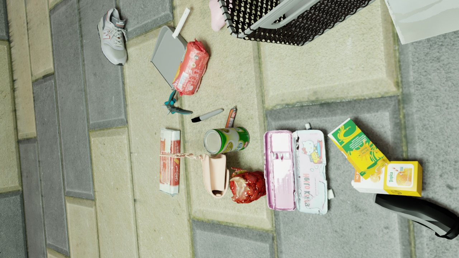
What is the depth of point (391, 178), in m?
0.643
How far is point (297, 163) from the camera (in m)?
0.812
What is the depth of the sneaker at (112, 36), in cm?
126.6
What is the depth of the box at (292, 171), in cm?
79.8
